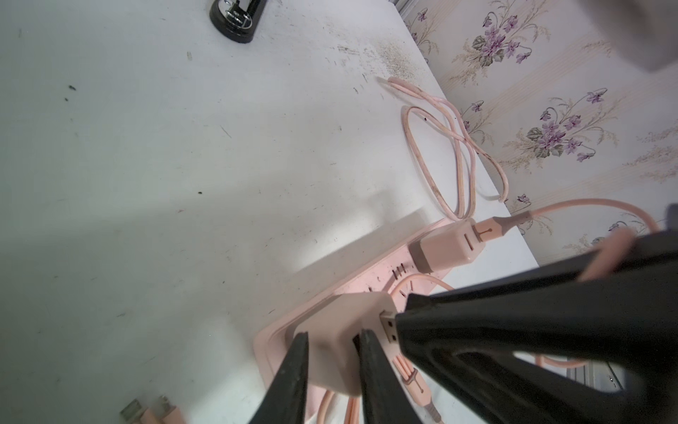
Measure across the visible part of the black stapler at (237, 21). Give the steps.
Physical span ≈ 4.3 cm
Edges: (211, 21), (259, 21)
Span in pixels = 259 - 211 = 48 px
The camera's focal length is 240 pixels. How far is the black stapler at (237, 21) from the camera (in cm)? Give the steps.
Depth = focal length × physical span / span in pixels = 240 × 4.3 / 48 = 21.5 cm
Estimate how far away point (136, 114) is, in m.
0.145
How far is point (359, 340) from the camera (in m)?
0.094
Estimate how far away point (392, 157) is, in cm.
29.5
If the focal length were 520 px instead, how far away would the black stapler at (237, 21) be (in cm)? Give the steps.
Depth = focal length × physical span / span in pixels = 520 × 4.3 / 48 = 46.6 cm
